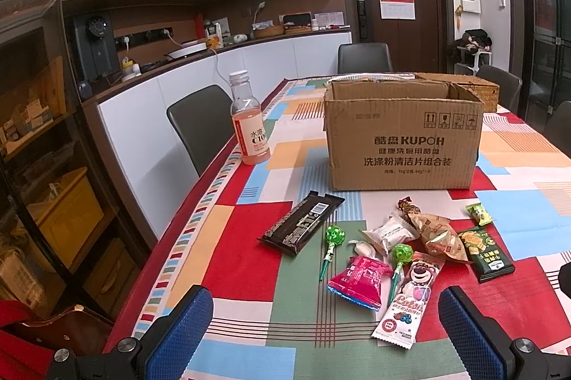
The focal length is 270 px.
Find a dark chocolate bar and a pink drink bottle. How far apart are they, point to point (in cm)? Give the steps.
Dark chocolate bar: pixel (301, 221), depth ≈ 36.9 cm
Pink drink bottle: pixel (250, 124), depth ≈ 50.7 cm
Gap across the image ≈ 21.7 cm
Depth gap = 50.7 - 36.9 = 13.8 cm
Straight-line distance = √(gap across the image² + depth gap²) = √(21.7² + 13.8²) = 25.7 cm
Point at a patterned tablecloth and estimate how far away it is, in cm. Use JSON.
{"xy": [249, 264], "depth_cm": 33.5}
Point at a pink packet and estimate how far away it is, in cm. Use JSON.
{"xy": [361, 276], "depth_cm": 26.7}
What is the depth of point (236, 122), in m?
0.50
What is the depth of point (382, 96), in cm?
46.5
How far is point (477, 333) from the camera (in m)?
0.07
